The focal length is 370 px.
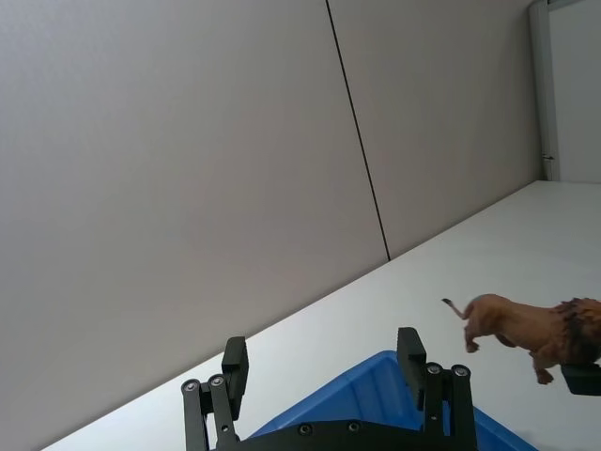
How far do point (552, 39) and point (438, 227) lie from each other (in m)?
0.398

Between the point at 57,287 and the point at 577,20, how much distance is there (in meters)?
0.889

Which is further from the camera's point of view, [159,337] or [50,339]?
[159,337]

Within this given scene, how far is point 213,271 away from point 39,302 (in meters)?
0.206

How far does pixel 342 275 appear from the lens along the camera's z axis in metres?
0.623

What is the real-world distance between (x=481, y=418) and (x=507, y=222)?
48.8 cm

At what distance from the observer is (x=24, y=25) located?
0.395 metres

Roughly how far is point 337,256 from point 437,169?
251 mm

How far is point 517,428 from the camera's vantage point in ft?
1.016

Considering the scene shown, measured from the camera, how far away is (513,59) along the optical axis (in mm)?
714

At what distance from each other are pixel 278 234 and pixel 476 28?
0.518m

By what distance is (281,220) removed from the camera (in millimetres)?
558

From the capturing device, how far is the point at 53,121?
1.372 ft

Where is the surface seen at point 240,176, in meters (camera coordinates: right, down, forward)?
(-0.086, -0.061, 0.521)

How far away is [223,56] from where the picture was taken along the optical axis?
0.488 m

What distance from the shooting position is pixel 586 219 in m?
0.589

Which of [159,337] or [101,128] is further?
[159,337]

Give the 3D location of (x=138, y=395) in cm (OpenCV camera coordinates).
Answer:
(-22.1, 23.7, 49.7)

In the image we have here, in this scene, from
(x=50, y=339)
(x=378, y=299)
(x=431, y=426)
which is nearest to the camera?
(x=431, y=426)

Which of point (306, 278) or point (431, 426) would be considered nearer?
point (431, 426)

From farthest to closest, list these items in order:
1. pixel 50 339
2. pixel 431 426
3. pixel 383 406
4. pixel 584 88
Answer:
1. pixel 584 88
2. pixel 50 339
3. pixel 383 406
4. pixel 431 426

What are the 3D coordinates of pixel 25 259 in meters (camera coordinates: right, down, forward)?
(-0.318, 0.046, 0.421)

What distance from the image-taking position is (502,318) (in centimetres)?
23.5
